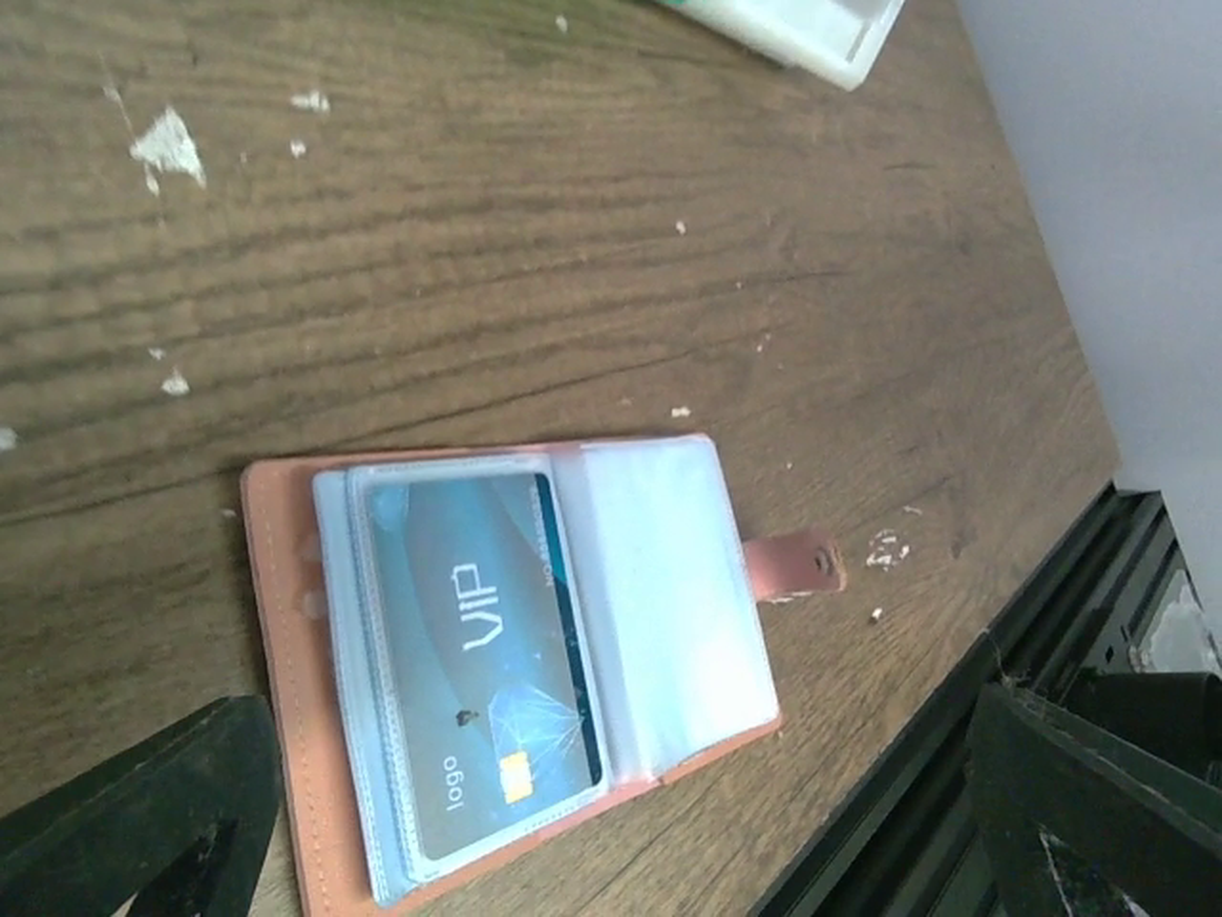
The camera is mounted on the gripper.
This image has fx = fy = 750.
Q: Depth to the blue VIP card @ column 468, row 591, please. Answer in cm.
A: Its depth is about 18.5 cm.
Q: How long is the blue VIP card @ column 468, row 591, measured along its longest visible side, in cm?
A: It comes to about 8.8 cm.
